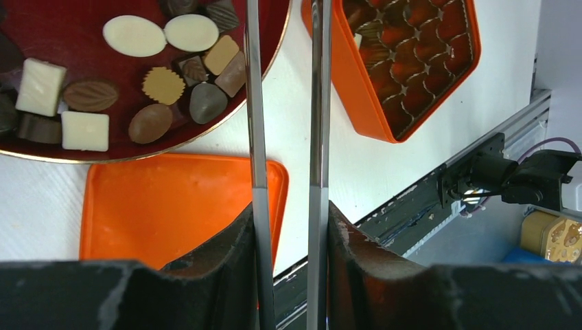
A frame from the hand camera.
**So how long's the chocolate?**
about 38 mm

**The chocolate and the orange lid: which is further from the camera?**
the orange lid

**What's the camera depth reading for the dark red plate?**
about 202 mm

